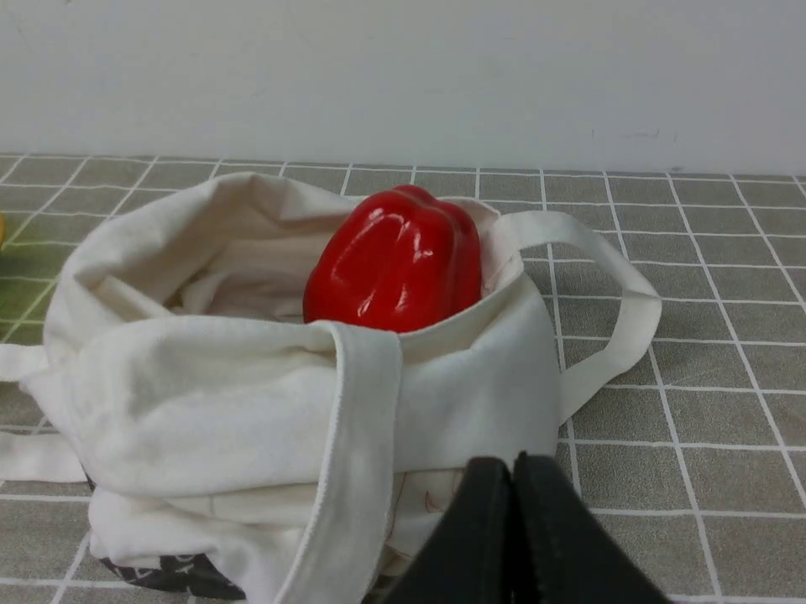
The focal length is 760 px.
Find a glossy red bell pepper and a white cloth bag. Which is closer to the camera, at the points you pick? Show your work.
Glossy red bell pepper: pixel (395, 262), depth ≈ 32.5 cm
White cloth bag: pixel (227, 394), depth ≈ 24.7 cm
Comparison: 24.7 < 32.5
Answer: white cloth bag
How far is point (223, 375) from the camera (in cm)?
25.1
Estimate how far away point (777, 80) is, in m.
0.536
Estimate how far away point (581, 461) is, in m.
0.347
